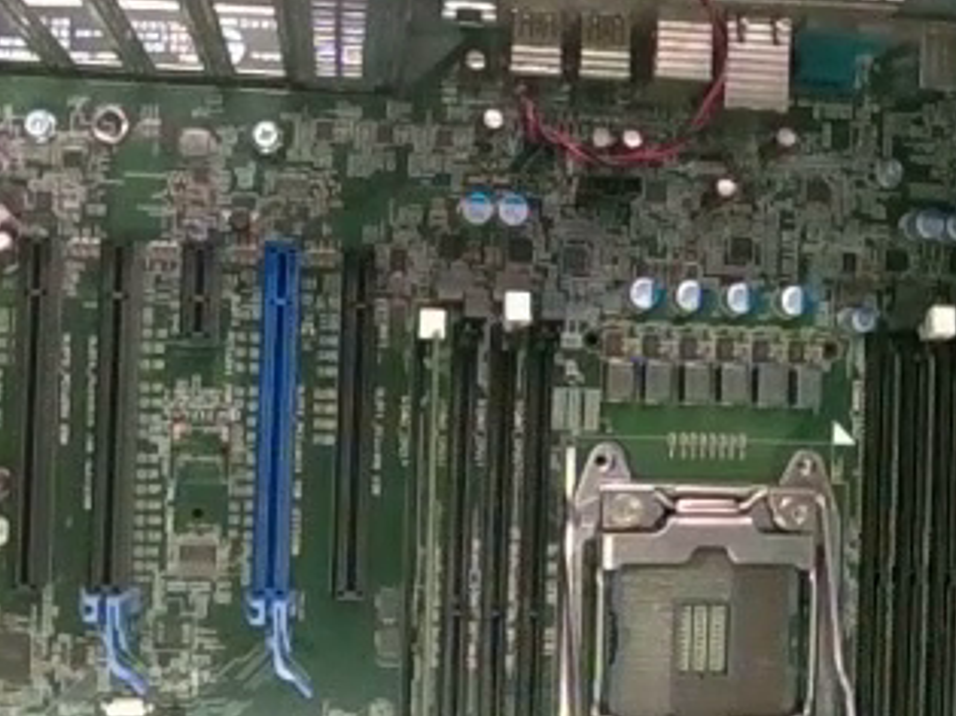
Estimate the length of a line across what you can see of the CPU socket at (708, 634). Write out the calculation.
Actual size ≈ 8.0 cm
Opposite edges: (558, 630), (841, 639)
Size in pixels = √((841 − 558)² + (639 − 630)²) = 283 px
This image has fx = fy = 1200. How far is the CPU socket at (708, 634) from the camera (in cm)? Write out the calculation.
Distance = focal length × actual size ÷ size in pixels = 1200 × 8.0 ÷ 283 = 33.9 cm
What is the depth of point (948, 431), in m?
0.34
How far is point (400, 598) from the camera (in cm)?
32.3
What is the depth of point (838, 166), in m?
0.34
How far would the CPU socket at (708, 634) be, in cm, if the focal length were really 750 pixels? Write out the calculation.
Distance = focal length × actual size ÷ size in pixels = 750 × 8.0 ÷ 283 = 21.2 cm
